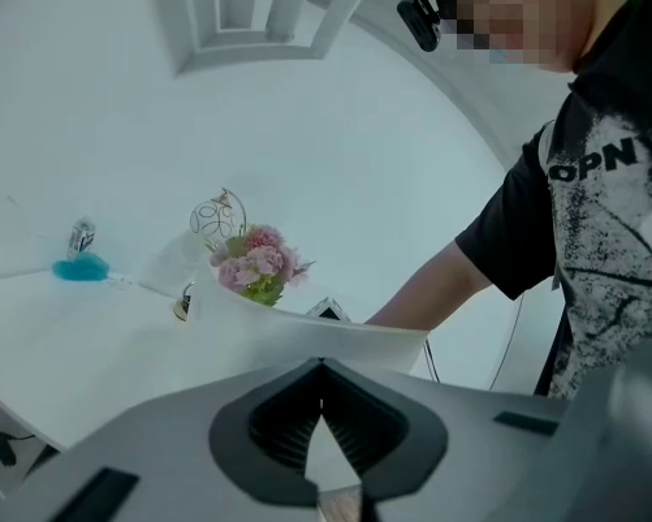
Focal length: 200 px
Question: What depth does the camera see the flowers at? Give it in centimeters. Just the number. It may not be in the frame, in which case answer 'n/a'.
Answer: 21.9

